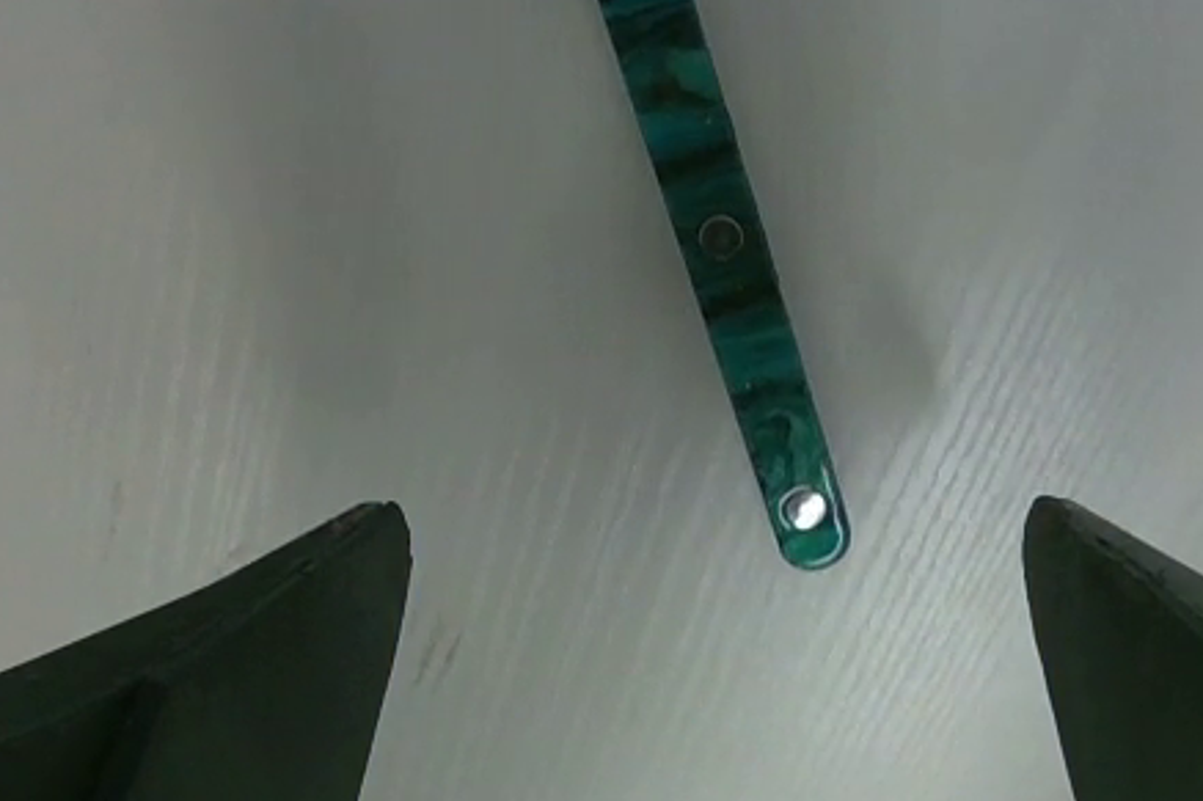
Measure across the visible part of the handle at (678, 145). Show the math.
Real span ≈ 1.3 cm
Edge pixels: (647, 155), (734, 128)
Span in the image = sqrt((734 - 647)^2 + (155 - 128)^2) = 91 px
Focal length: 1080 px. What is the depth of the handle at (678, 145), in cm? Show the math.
Distance from the camera = focal length * real span / span in the image = 1080 * 1.3 / 91 = 15.4 cm
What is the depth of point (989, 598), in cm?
18.5
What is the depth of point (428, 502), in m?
0.174
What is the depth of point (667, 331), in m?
0.167
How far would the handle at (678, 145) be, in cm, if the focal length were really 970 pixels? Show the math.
Distance from the camera = focal length * real span / span in the image = 970 * 1.3 / 91 = 13.9 cm
